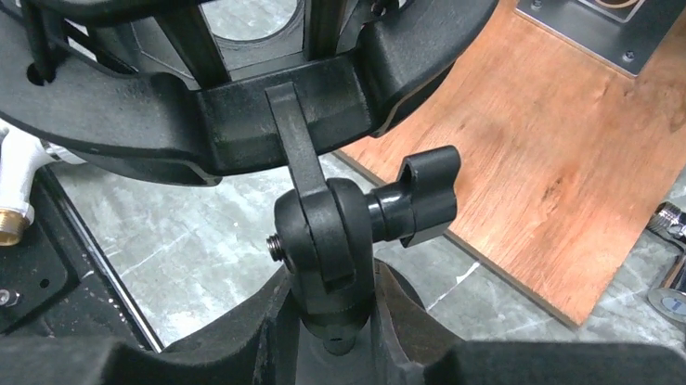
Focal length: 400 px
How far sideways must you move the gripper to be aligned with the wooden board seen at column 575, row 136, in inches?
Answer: right by 6.1
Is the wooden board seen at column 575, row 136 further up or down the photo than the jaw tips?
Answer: up
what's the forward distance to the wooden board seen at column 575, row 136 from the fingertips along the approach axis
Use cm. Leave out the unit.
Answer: 13.6
